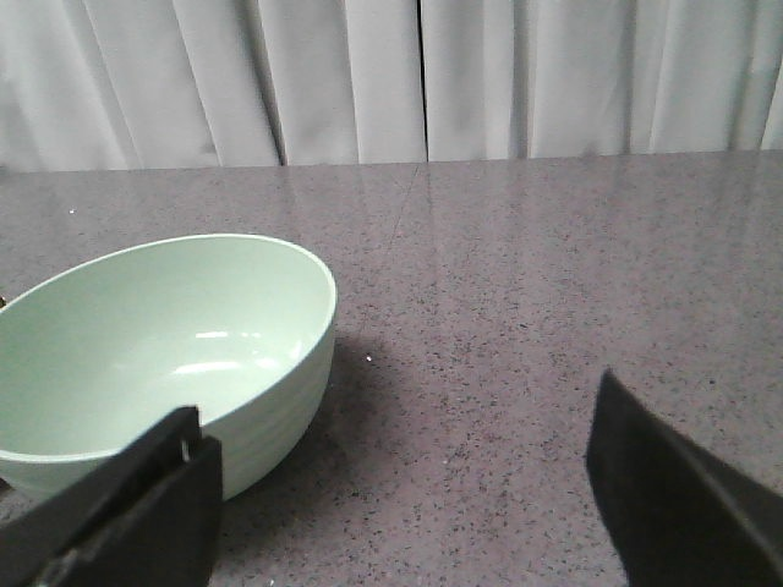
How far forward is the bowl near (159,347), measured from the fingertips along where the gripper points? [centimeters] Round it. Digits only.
27
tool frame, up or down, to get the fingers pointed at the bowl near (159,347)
down
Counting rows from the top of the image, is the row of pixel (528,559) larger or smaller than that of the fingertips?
larger
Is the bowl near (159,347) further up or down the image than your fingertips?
up
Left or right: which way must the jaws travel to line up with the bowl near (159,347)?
left
